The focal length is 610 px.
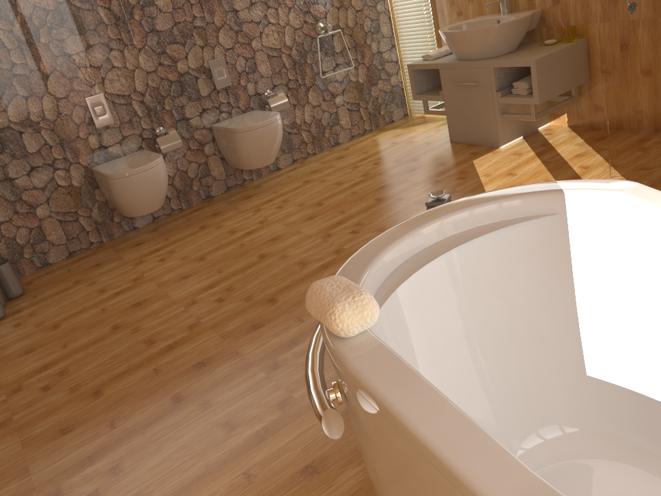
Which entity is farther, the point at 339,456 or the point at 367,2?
the point at 367,2

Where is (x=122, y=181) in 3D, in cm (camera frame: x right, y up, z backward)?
(-125, 40, -364)

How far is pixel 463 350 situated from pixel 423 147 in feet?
10.1

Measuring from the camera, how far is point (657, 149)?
303 cm

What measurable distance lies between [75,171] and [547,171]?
293 cm

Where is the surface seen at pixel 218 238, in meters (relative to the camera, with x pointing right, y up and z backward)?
(-0.69, 0.06, -3.72)

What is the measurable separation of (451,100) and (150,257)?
7.48ft

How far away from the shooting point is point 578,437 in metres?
1.56

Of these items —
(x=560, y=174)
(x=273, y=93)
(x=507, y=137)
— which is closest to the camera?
(x=560, y=174)

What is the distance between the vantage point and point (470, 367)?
1.55 metres

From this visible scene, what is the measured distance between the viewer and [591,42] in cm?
373

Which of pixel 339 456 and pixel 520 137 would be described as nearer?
pixel 339 456

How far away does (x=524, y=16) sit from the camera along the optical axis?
12.3ft

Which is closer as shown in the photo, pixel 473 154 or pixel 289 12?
pixel 473 154

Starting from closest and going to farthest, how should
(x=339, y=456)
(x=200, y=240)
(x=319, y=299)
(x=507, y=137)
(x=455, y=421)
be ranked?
(x=455, y=421), (x=319, y=299), (x=339, y=456), (x=200, y=240), (x=507, y=137)

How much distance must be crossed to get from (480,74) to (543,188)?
264 centimetres

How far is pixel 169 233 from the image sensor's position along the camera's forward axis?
4.00 metres

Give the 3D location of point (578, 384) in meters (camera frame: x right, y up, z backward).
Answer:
(0.64, -0.35, -1.57)

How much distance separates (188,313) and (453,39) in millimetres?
2469

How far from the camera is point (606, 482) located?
4.76 feet

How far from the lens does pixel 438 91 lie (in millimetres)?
4433

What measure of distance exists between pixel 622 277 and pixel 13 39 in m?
3.57

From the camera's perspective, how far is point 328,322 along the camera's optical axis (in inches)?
41.8
